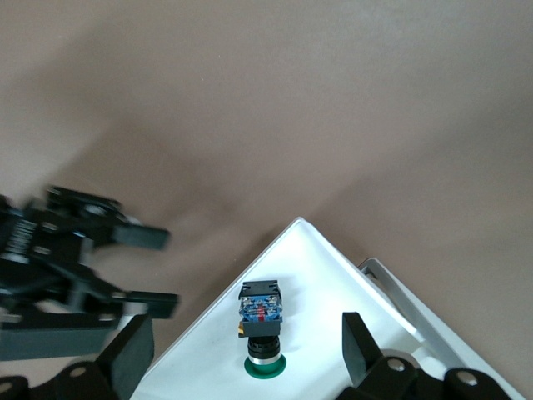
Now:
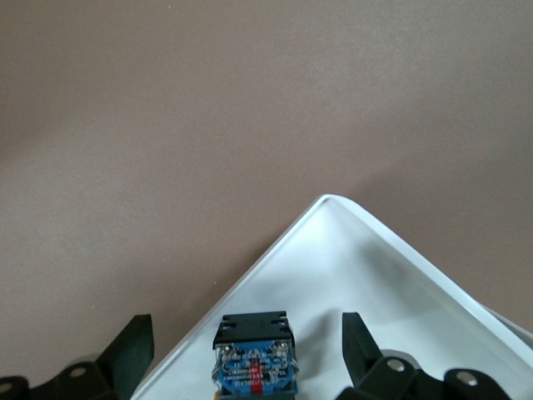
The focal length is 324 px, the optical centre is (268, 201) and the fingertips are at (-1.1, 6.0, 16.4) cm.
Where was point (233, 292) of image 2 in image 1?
[247, 271]
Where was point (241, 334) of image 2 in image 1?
[253, 292]
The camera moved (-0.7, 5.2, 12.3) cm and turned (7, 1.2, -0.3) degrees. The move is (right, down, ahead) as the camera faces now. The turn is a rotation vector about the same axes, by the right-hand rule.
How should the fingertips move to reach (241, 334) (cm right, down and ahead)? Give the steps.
In image 1: (253, 292)
Lens distortion: small
With the camera's turn undone = (253, 292) rotated by (-7, -1.2, 0.3) degrees = (245, 336)
Disparity in x = 245 - 241 = 4 px, too small to triangulate
Estimated depth ≈ 14.3 cm
Right of the camera = (x - centre x) * depth / focal length = (241 - 268) * 14.3 / 324 = -1.2 cm
Down from the camera = (y - centre y) * depth / focal length = (334 - 201) * 14.3 / 324 = 5.9 cm
From the fingertips = (right, down, depth) - fingertips = (-1.2, 5.9, 14.3) - (-1.1, 6.0, 16.4) = (-0.1, -0.1, -2.1) cm
If I closed now, would that point be between the fingertips? yes
